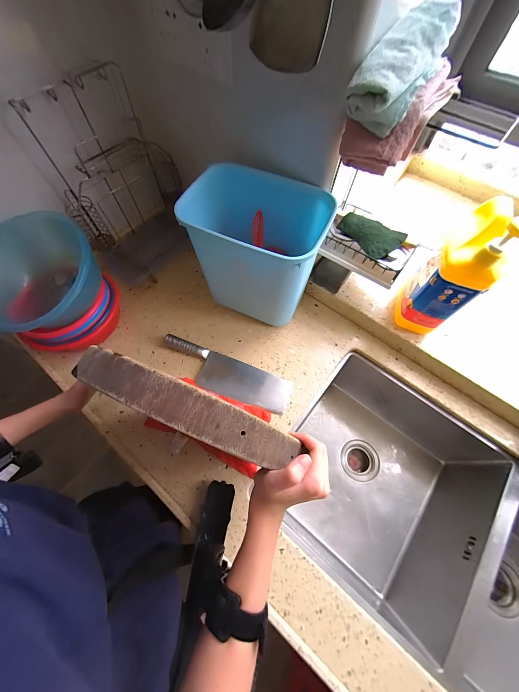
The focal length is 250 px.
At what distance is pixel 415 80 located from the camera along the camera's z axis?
0.317 m

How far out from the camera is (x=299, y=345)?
64.2 cm

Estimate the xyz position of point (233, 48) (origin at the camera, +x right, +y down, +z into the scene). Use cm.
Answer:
(-3.8, -42.8, 36.3)

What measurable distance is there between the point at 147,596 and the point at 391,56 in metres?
0.777

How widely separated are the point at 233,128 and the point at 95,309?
21.73 inches

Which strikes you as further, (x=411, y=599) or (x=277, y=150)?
(x=277, y=150)

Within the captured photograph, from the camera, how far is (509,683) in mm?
597

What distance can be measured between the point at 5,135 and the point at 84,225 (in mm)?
188

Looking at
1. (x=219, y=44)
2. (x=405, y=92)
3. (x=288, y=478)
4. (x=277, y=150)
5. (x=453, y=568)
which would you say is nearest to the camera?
(x=288, y=478)

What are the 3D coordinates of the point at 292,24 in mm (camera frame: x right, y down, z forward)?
(43, -427, 334)

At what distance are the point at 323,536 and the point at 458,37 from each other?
131.1 centimetres

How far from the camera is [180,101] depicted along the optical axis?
0.629 metres

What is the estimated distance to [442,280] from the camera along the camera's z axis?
457 millimetres

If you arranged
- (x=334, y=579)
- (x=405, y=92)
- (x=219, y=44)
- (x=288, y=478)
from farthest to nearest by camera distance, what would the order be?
(x=334, y=579) > (x=219, y=44) > (x=405, y=92) > (x=288, y=478)

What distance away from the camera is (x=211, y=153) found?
756 mm

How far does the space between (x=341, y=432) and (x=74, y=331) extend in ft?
2.465

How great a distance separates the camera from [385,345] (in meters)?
0.637

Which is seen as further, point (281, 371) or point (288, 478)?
point (281, 371)

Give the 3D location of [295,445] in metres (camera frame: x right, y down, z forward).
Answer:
(0.040, 0.110, 0.277)

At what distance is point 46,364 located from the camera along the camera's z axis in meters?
0.620

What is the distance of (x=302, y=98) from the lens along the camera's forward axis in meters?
0.485

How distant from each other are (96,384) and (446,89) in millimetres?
606
